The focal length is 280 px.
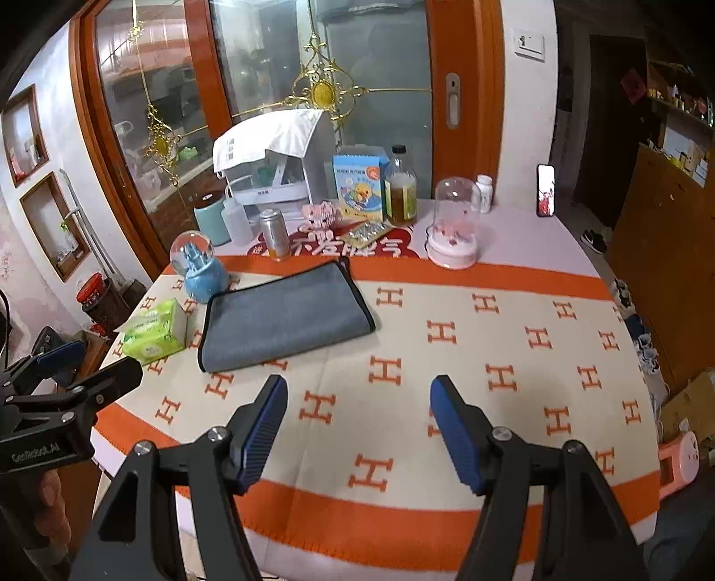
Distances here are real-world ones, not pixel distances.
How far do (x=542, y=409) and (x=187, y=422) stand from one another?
536 millimetres

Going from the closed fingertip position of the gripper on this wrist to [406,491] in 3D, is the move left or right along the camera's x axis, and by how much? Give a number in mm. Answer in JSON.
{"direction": "right", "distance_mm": 56}

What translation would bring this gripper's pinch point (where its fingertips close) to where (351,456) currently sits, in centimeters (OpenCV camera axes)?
(-1.0, 14.9, 17.7)

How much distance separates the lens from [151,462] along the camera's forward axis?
5.9 centimetres

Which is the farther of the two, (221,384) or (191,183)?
(191,183)

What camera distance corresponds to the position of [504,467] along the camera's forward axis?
0.209ft

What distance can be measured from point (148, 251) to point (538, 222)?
172.1 cm

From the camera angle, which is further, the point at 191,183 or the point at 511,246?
the point at 191,183

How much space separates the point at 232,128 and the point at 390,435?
785 mm

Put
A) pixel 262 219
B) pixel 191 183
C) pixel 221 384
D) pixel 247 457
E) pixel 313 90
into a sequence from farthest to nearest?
pixel 191 183 > pixel 313 90 > pixel 262 219 > pixel 221 384 > pixel 247 457

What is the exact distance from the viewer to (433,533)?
22.5 cm

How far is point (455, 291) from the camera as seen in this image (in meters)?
0.479

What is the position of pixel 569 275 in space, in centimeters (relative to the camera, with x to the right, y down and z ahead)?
(47.3, -7.2, 47.8)

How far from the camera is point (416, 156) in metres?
0.700

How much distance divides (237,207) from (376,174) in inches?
13.81

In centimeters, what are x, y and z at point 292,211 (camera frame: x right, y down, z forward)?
(-18.3, -26.3, 70.6)

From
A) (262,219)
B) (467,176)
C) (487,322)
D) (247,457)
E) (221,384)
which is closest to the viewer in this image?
(247,457)

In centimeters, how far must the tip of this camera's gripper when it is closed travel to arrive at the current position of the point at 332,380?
26.6

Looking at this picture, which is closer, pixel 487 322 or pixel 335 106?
pixel 487 322

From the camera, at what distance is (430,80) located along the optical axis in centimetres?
51.7

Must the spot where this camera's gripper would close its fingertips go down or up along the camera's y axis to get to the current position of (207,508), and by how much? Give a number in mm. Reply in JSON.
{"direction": "down", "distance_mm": 17}

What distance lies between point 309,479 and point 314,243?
0.501 metres

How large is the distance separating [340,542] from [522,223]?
79.7 centimetres

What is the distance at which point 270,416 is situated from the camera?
9.9 cm

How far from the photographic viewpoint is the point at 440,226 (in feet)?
1.620

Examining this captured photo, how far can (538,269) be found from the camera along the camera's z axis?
49.8cm

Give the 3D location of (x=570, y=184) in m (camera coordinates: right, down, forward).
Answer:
(2.538, -1.465, 2.284)
